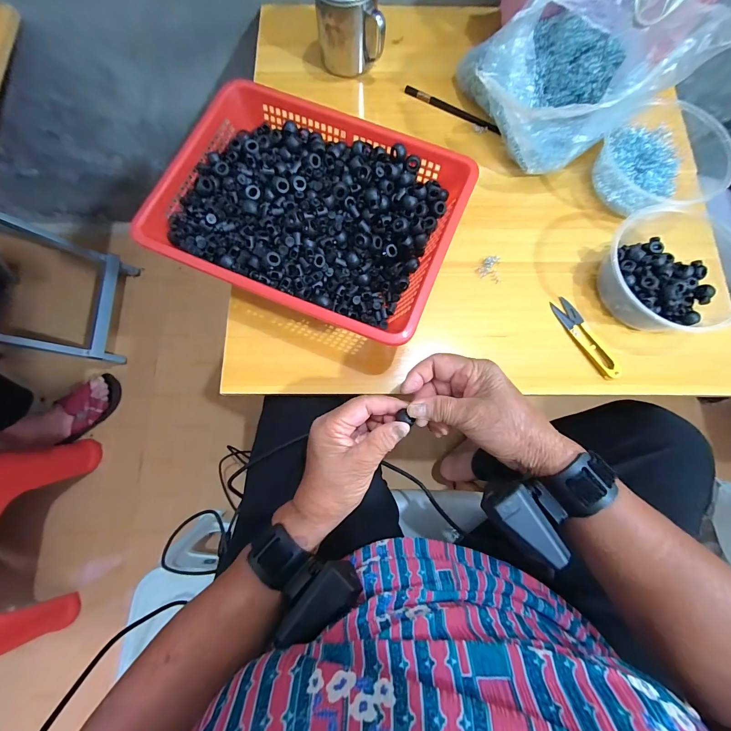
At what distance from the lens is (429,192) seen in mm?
350

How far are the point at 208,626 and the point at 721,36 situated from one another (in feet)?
2.127

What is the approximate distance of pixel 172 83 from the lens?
597 millimetres

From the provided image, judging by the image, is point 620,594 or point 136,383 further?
point 136,383

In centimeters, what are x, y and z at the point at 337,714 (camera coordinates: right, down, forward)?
(-1.5, 18.1, 16.7)

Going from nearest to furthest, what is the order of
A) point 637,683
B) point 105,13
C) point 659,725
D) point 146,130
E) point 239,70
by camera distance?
1. point 659,725
2. point 637,683
3. point 105,13
4. point 239,70
5. point 146,130

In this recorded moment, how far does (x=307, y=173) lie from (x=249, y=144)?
0.239 ft

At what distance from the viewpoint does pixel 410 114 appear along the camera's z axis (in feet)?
1.461

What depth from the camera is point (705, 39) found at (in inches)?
11.09

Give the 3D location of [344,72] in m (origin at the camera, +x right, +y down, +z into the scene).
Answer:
(-0.030, -0.419, 0.461)

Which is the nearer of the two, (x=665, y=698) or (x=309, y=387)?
(x=665, y=698)

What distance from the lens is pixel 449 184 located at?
359 mm

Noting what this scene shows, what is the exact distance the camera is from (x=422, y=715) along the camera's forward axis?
0.545 feet

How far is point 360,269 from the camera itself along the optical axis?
35.3cm

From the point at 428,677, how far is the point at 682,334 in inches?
17.12

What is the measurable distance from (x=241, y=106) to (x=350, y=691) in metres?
0.536

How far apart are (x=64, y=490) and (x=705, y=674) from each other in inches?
42.40

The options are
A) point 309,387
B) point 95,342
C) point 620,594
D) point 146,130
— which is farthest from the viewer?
point 95,342

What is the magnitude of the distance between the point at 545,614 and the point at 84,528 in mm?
969

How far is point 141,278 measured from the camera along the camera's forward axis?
951 mm

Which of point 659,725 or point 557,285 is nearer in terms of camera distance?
point 659,725

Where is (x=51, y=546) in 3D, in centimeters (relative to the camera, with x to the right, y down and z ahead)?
(-72.2, 41.6, 74.1)

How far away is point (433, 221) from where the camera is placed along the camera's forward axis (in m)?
0.351
